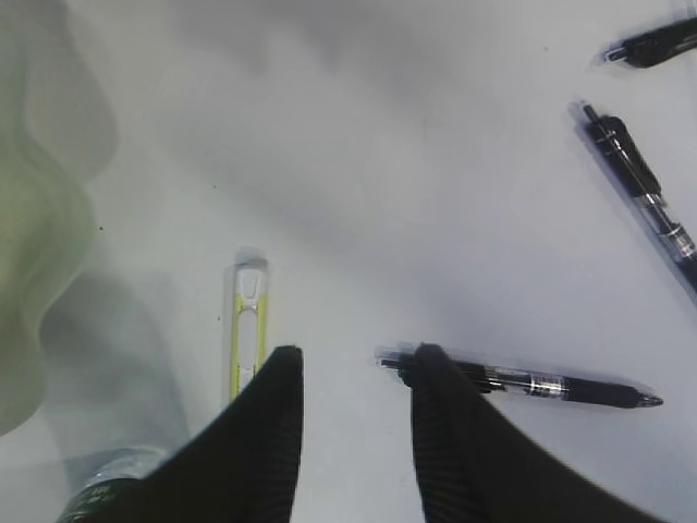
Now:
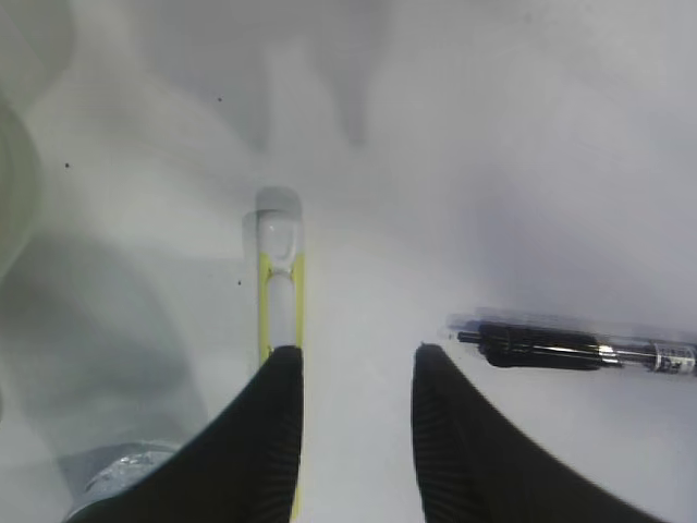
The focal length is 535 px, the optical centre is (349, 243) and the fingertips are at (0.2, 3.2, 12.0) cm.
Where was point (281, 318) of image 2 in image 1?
[248, 344]
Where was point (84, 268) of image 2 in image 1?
[105, 301]
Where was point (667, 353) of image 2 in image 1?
[539, 380]
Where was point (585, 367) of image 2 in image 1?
[479, 390]
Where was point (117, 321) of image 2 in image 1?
[124, 344]
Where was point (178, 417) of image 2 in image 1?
[164, 426]
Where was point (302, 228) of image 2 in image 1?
[266, 276]
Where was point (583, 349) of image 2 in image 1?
[478, 376]
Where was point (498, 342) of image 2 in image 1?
[412, 367]
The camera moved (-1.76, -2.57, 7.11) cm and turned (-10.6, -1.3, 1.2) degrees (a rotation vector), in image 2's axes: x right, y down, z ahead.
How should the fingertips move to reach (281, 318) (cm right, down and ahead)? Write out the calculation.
In image 1: (248, 344)
Lens distortion: small
Corrected for the turn = (248, 344) rotated by (10.6, 1.3, -1.2) degrees = (263, 246)
Disparity in y = 246 - 318 = -72 px
Pixels from centre = 246 - 243 = 3 px
Depth = (focal length × move down - pixels from centre × move ahead) / disparity = (535 × (-2.57) - 3 × 7.11) / (-72) = (-1374.95 - 21.33) / (-72) = -1396.28 / (-72) = 19.4 cm
Right of the camera = (x - centre x) × depth / focal length = (281 - 349) × 19.4 / 535 = -2.5 cm
Down from the camera = (y - centre y) × depth / focal length = (318 - 243) × 19.4 / 535 = 2.7 cm
Offset = (right, down, depth) - fingertips = (-2.5, 2.7, 19.4) - (0.2, 3.2, 12.0) = (-2.7, -0.5, 7.4) cm
Between the fingers? no
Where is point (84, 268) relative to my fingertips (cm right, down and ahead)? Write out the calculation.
In image 1: (105, 301)
Lens distortion: small
Corrected for the turn = (105, 301) rotated by (10.6, 1.3, -1.2) degrees = (121, 207)
Disparity in y = 207 - 268 = -61 px
Pixels from centre = 207 - 243 = -36 px
Depth = (focal length × move down - pixels from centre × move ahead) / disparity = (535 × (-2.57) - (-36) × 7.11) / (-61) = (-1374.95 - (-255.96)) / (-61) = -1118.99 / (-61) = 18.3 cm
Right of the camera = (x - centre x) × depth / focal length = (84 - 349) × 18.3 / 535 = -9.1 cm
Down from the camera = (y - centre y) × depth / focal length = (268 - 243) × 18.3 / 535 = 0.9 cm
Offset = (right, down, depth) - fingertips = (-9.1, 0.9, 18.3) - (0.2, 3.2, 12.0) = (-9.3, -2.3, 6.3) cm
Between the fingers? no
